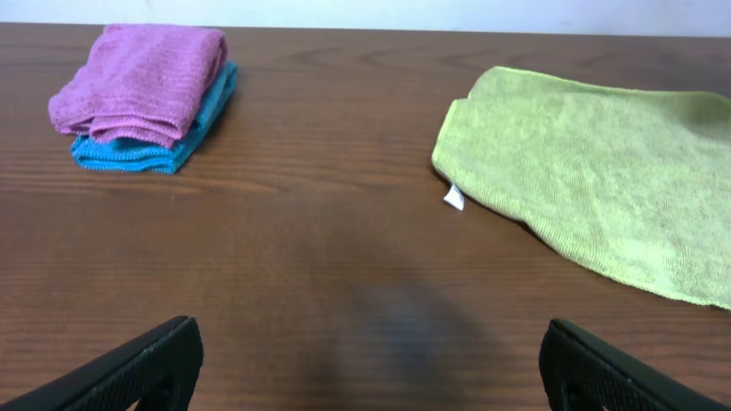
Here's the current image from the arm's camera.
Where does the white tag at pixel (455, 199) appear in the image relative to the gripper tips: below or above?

In the image, the white tag at pixel (455, 199) is above the gripper tips.

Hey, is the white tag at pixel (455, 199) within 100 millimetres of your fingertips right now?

Nope.

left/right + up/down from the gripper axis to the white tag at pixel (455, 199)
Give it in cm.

Move 7.4 centimetres right and 6.0 centimetres down.

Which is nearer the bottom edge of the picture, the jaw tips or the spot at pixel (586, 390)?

The spot at pixel (586, 390) is nearer the bottom of the picture than the jaw tips.

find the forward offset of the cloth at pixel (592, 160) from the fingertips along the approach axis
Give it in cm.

27.8 centimetres forward.

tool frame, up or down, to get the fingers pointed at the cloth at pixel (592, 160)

You'd move down.

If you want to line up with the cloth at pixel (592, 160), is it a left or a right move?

Right for the cloth at pixel (592, 160).

